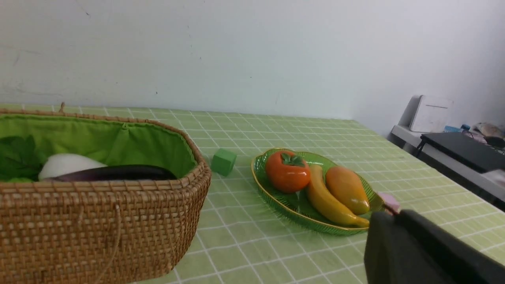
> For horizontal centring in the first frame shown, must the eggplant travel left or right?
Right
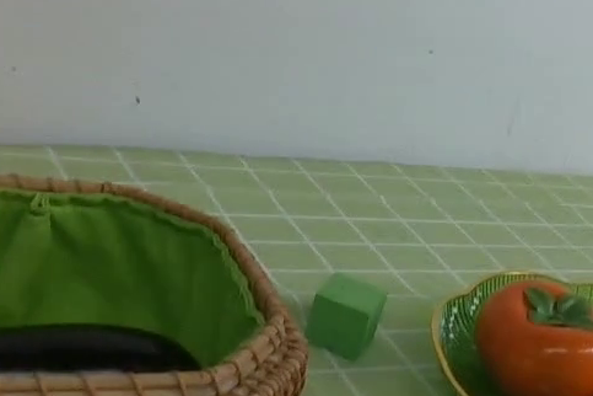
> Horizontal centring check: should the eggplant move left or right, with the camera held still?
Right
